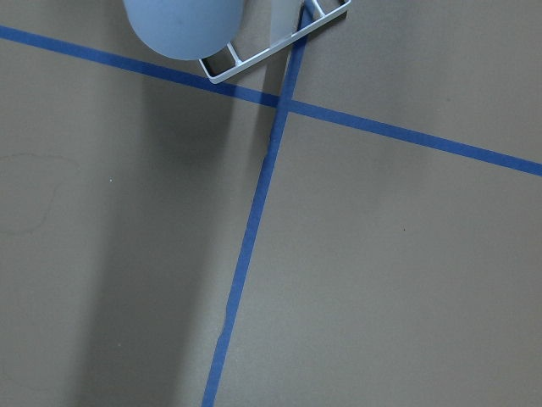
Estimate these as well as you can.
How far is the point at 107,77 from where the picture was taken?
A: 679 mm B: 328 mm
B
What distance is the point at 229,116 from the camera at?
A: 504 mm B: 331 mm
B
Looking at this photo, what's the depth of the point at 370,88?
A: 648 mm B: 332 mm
B
